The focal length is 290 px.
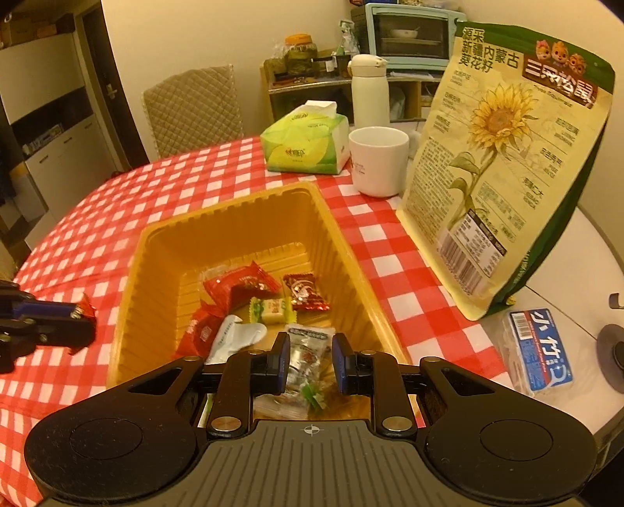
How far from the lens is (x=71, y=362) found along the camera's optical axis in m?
0.261

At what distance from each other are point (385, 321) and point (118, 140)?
358.9cm

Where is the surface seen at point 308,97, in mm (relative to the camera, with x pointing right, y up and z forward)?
(-14, 827, 1226)

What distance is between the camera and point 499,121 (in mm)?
190

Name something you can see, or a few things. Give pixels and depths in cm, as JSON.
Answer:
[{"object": "blue-and-white box", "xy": [540, 351], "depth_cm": 17.9}, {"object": "tall sunflower-seed bag", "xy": [499, 156], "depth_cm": 19.8}, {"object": "orange plastic tray", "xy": [228, 209], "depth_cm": 31.9}]

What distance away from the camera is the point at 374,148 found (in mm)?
343

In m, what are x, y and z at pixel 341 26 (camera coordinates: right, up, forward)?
(0.133, 1.073, 0.948)

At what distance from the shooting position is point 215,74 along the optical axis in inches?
38.96

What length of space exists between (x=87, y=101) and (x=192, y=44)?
2.218m

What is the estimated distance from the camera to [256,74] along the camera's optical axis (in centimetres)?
114.7

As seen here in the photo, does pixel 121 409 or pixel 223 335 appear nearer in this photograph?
pixel 121 409

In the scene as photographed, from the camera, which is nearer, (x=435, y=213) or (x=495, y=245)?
(x=495, y=245)

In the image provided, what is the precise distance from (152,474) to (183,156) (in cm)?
76.9

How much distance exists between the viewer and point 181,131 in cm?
111.1

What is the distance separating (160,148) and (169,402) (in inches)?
54.78

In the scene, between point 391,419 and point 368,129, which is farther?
point 368,129

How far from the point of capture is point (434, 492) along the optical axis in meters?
0.036

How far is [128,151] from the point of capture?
8.751ft
